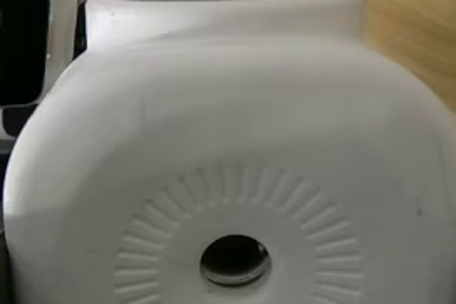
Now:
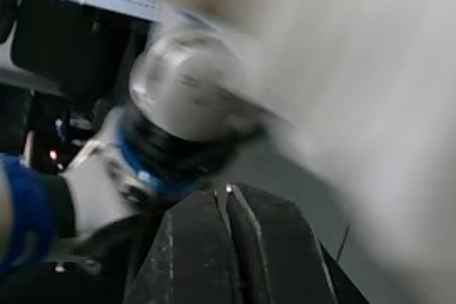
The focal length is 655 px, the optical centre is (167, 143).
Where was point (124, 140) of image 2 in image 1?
hidden
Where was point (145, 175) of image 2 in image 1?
hidden
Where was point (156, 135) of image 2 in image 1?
hidden
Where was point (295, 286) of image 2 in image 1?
on the gripper
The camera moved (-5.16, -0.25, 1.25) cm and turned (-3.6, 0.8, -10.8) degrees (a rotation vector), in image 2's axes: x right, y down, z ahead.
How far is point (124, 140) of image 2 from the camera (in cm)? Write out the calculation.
Same point in image 1: hidden, so can't triangulate
Estimated depth ~ 36.9 cm
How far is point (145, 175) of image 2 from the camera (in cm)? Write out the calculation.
Same point in image 1: hidden, so can't triangulate
Estimated depth ~ 37.0 cm
